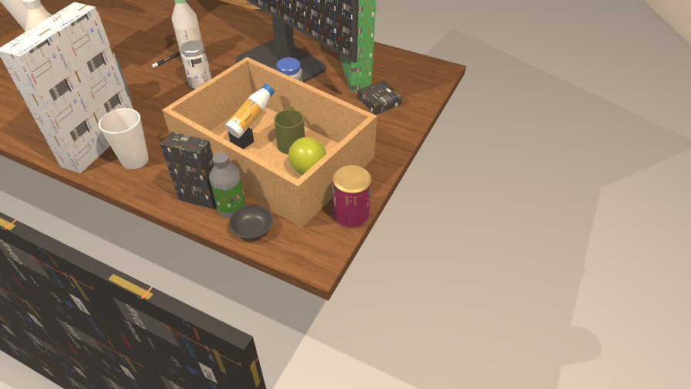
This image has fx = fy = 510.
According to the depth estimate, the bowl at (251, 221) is 41 in from the camera.
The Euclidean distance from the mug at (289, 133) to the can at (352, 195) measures 10 in.
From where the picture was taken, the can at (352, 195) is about 38 in away.
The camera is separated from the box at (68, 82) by 41 in.
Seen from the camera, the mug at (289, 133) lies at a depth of 45 in.
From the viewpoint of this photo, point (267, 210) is 41 in away.
